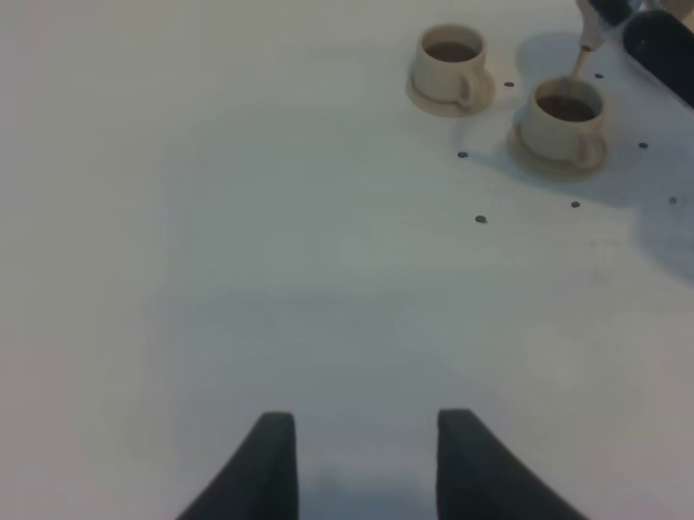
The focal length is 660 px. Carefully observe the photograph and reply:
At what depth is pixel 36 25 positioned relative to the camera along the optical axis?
1.760 ft

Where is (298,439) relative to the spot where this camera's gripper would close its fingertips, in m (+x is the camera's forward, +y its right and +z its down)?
(0.208, -0.031, 0.058)

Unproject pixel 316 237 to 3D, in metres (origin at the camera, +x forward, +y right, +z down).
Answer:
(0.408, -0.023, -0.016)

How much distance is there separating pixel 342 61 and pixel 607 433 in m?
0.33

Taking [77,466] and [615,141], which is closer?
[77,466]

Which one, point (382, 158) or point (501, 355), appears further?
point (382, 158)

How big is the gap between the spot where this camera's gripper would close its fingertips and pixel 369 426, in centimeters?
21.9

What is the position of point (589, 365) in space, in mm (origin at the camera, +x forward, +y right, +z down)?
(357, 127, 55)

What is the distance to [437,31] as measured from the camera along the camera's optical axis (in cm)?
47.9

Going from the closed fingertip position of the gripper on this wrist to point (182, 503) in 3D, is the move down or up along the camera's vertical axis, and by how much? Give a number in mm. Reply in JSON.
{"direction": "down", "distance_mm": 83}

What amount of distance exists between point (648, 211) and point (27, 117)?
0.43 meters

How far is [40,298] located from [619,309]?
332 mm

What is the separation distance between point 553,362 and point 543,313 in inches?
1.22

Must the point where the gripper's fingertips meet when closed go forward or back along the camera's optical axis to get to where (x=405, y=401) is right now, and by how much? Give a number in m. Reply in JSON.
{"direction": "forward", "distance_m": 0.221}

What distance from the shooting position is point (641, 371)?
13.97 inches

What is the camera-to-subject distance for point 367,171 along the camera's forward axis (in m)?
0.44

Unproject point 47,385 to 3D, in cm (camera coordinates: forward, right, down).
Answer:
(35.0, -16.1, 6.4)

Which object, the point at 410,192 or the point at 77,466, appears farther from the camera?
the point at 410,192

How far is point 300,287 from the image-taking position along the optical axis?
387mm

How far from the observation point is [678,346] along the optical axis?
0.36m

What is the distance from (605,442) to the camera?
0.33 metres

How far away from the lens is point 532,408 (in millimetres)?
342

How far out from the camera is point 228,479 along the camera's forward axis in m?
0.09

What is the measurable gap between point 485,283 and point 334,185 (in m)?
0.12

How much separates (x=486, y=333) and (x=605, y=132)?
0.19m
